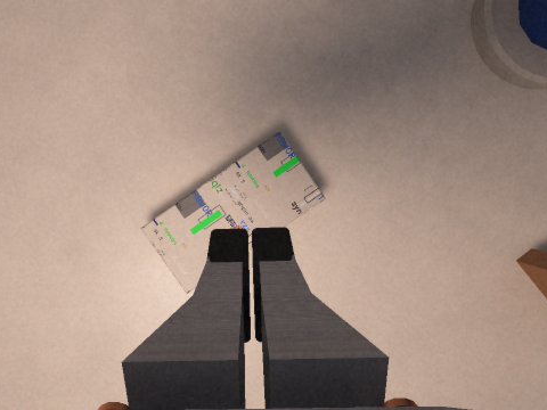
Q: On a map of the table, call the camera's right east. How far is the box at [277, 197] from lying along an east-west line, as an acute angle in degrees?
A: 35°
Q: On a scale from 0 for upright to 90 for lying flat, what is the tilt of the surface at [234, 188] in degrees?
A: 90°
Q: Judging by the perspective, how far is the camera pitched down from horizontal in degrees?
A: 85°
